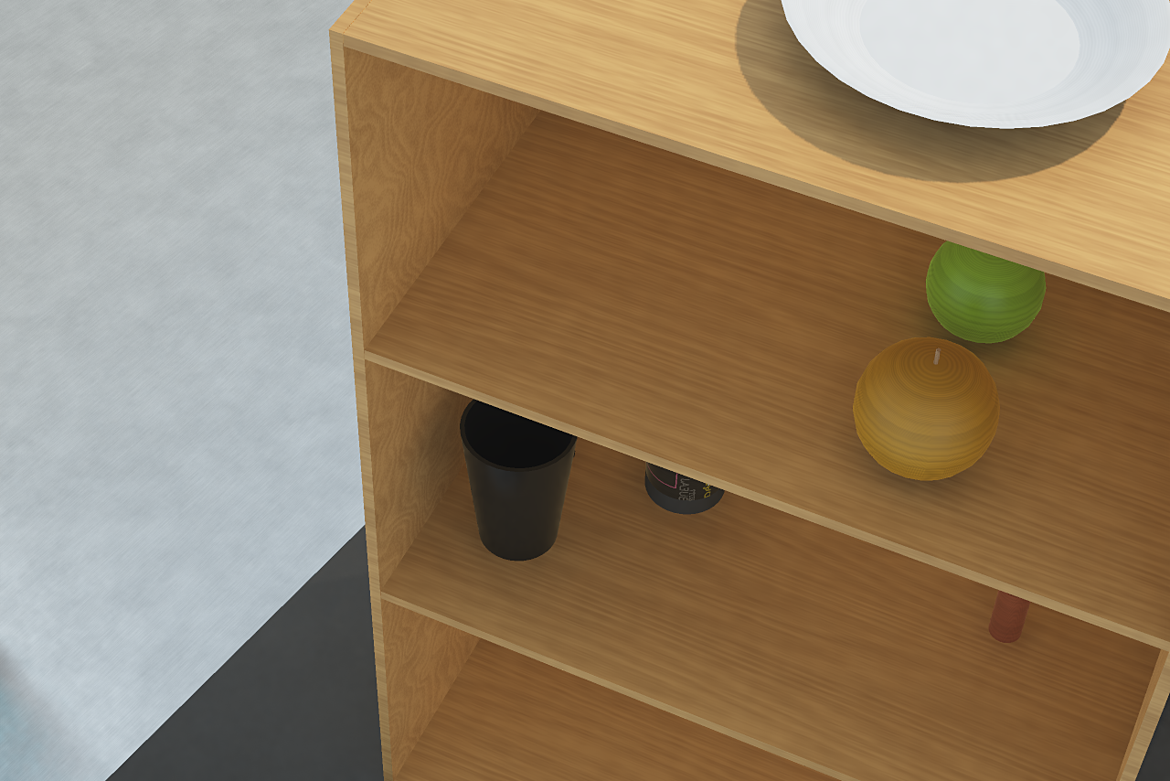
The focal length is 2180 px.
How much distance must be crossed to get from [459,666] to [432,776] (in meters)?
0.095

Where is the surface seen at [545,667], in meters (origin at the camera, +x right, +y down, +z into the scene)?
(-0.031, 0.213, 1.683)

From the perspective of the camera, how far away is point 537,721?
164.9 centimetres

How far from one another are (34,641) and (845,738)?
156.7 centimetres

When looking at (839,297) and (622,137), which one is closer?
(839,297)

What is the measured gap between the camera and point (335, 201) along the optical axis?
3241 millimetres

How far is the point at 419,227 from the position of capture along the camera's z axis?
4.217ft

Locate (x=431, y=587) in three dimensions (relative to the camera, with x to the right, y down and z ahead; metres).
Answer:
(-0.101, 0.130, 1.443)

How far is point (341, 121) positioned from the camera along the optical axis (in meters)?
1.143

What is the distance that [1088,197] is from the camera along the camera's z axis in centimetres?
103.2

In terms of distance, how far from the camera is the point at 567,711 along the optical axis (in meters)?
1.656

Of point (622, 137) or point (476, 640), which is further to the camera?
point (476, 640)

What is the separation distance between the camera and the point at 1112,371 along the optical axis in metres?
1.274

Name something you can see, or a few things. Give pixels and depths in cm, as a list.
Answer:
- cylinder (1008, 617): 140.6 cm

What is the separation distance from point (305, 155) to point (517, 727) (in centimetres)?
181.2

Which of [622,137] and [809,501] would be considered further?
[622,137]

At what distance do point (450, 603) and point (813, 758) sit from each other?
0.258 meters

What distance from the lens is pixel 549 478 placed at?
139.1cm
